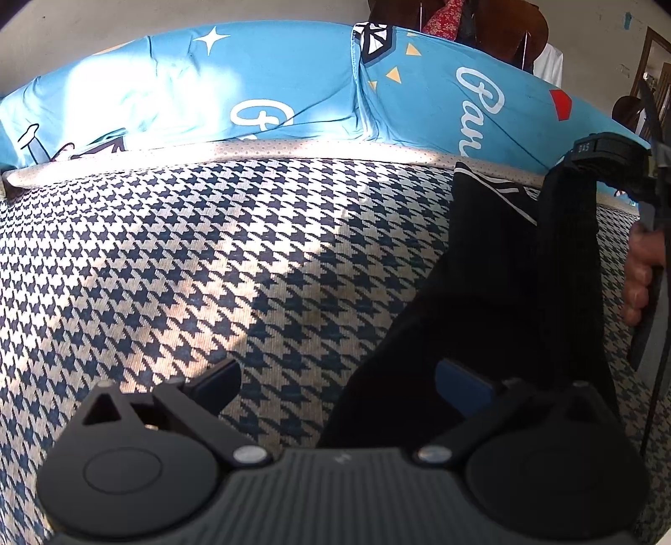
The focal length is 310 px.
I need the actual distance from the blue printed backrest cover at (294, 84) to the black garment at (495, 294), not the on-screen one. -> 32.4 cm
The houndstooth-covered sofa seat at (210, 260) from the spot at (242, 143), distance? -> I'd say 18.3 cm.
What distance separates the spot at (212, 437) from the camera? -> Its depth is about 6.4 cm.
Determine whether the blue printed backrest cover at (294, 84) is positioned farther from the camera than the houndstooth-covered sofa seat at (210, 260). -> yep
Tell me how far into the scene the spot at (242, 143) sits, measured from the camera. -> I'd say 33.4 cm.
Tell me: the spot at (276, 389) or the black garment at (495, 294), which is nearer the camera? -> The spot at (276, 389), by the look of it.
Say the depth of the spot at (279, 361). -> Maybe 19.2 cm.
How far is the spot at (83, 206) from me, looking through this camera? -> I'd say 25.9 cm.
